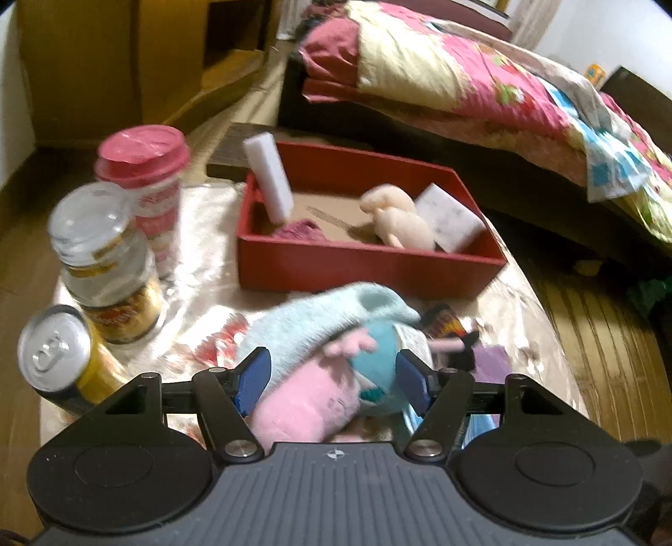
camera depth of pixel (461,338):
25 centimeters.
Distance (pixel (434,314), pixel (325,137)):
39 centimeters.
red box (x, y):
(370,264)
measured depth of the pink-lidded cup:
19 centimeters.
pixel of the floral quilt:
(482,75)
